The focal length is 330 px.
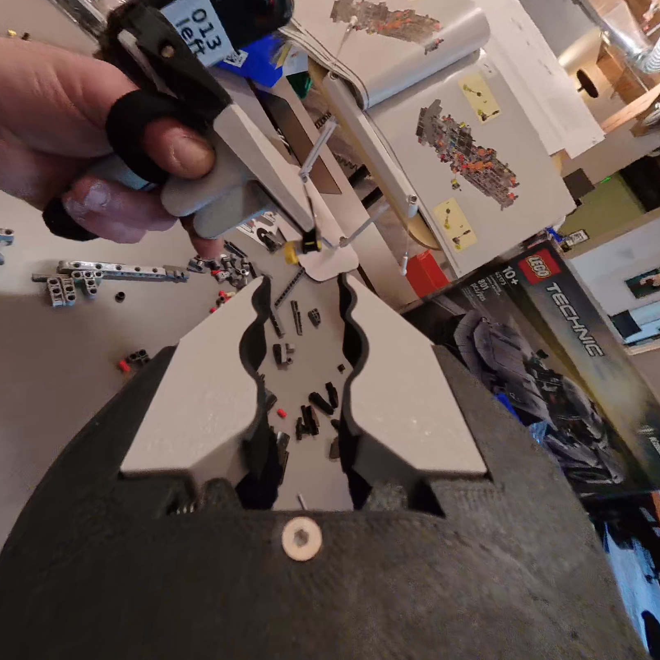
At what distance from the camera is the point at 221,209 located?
18.0 centimetres

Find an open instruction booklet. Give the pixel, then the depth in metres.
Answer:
[466,120], 0.429 metres

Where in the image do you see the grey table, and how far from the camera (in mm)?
(17, 363), 217 mm

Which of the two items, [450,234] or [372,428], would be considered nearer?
[372,428]

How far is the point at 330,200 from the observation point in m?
0.647

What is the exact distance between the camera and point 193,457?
0.064 meters

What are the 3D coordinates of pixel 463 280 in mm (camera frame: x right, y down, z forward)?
(219, -85, 562)

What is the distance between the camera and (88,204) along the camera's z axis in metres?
0.160

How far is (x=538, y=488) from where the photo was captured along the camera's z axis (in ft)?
0.214

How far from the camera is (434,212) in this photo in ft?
1.394

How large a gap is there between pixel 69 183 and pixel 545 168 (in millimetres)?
527

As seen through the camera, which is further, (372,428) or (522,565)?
(372,428)

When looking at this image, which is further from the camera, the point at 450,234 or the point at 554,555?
the point at 450,234

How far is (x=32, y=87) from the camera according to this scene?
0.135 meters

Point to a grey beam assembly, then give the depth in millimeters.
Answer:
(116, 272), 283 millimeters

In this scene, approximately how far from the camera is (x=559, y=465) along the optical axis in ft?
1.886

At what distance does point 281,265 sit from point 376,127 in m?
0.216

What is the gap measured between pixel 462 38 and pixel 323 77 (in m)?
0.178

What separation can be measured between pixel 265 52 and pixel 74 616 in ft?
2.536

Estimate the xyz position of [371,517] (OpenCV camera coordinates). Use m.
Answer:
(0.006, 0.029, 0.055)
